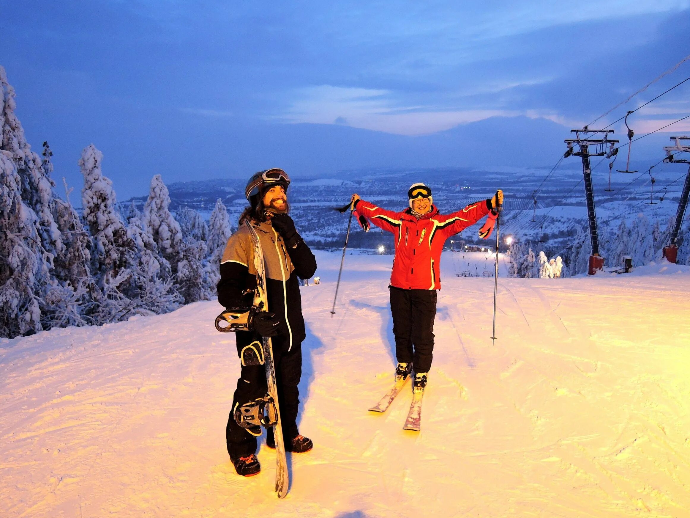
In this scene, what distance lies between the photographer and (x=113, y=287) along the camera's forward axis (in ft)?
60.5

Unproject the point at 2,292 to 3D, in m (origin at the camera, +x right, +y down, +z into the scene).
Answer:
(-9.75, 0.94, 12.95)

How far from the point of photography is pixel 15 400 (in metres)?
5.07

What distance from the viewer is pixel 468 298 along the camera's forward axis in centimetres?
944

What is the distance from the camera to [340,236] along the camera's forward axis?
52.5 meters

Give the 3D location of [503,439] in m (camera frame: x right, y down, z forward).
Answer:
(1.42, 1.62, 3.98)

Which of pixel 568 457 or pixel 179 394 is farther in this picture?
pixel 179 394

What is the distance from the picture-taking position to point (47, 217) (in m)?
15.0

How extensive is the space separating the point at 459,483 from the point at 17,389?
5.18 metres

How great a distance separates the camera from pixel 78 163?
18499 millimetres

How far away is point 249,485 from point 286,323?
1233 mm

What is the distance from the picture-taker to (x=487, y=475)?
11.3 feet

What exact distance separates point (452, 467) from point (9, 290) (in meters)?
14.0

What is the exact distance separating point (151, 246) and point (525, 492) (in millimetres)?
21350

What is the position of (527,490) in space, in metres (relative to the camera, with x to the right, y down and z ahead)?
(1.35, 1.72, 3.28)

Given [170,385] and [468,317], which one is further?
[468,317]

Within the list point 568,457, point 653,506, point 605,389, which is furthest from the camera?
point 605,389

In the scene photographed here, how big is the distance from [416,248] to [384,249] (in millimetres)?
8730

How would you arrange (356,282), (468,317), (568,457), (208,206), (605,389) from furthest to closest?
(208,206), (356,282), (468,317), (605,389), (568,457)

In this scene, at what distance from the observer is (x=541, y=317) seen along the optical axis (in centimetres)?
787

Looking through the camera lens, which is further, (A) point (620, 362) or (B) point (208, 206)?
(B) point (208, 206)

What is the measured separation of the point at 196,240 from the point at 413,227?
31436mm

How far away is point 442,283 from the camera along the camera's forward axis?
10836 mm
